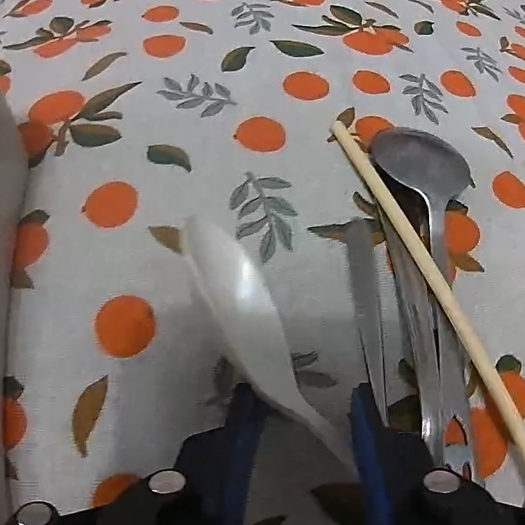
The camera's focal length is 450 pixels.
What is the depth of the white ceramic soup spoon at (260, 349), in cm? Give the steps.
Actual span ≈ 1.9 cm
Opposite edges: (232, 365), (286, 336)
Apparent span = √((286 - 232)² + (365 - 336)²) = 61 px
Distance = focal length × actual span / apparent span = 450 × 1.9 / 61 = 14.0 cm
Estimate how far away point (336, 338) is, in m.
0.144
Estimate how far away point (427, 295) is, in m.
0.155
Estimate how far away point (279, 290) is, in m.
0.149
